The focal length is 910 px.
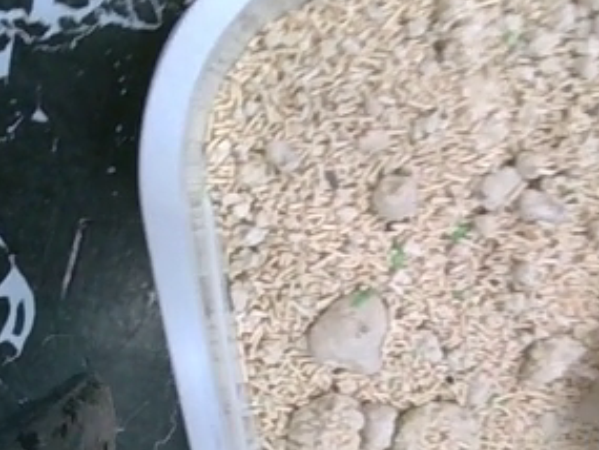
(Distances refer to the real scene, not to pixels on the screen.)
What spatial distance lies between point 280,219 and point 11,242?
0.080 meters

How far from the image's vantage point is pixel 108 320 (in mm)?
285

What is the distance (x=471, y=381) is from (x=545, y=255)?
0.155 ft

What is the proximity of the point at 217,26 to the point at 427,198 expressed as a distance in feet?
0.331

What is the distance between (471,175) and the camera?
0.272 meters

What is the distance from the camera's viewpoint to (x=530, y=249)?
0.278m

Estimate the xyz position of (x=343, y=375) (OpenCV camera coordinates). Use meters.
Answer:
(0.014, 0.047, 0.278)

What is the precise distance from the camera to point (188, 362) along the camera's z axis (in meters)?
0.219

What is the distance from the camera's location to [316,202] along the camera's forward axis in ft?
0.868

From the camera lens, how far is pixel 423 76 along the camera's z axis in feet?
0.861

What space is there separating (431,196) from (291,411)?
79 millimetres

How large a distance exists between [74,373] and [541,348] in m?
0.148

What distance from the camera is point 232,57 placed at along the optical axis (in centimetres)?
25.1

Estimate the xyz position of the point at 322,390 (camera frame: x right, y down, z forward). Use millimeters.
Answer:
(8, 52, 281)

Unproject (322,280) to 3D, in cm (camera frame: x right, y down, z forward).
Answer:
(0.7, 1.7, 27.0)

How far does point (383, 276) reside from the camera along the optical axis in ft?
0.897

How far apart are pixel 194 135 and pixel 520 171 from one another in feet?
0.320

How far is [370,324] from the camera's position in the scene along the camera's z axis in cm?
27.2
